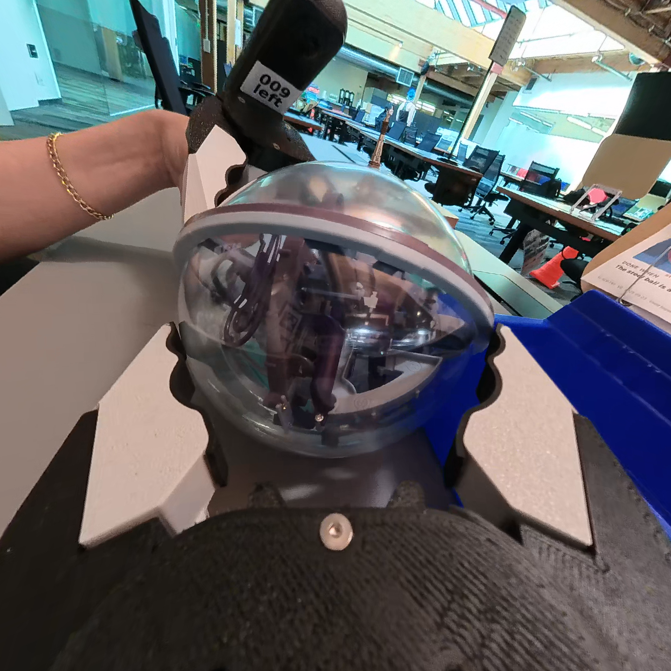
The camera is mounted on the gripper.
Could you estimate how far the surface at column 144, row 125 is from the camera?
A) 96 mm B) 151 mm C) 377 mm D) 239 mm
D

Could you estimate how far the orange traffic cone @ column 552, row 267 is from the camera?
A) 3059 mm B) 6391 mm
A

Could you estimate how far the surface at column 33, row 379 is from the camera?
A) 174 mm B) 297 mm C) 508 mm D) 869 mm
A

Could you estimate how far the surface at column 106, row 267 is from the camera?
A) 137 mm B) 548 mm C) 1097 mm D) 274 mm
D

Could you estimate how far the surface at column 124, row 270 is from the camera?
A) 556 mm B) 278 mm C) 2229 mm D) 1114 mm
B

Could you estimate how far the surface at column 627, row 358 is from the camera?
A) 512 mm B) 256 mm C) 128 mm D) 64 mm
B

